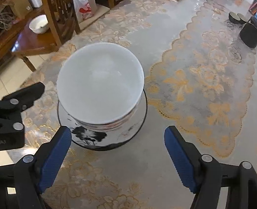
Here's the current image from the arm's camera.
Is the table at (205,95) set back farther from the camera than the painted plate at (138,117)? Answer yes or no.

Yes

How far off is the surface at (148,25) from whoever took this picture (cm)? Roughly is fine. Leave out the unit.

44

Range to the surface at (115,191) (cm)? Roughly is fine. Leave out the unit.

27

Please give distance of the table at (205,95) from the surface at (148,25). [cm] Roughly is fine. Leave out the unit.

28

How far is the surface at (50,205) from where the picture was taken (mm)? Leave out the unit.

251

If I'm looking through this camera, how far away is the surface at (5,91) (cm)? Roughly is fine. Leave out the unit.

114

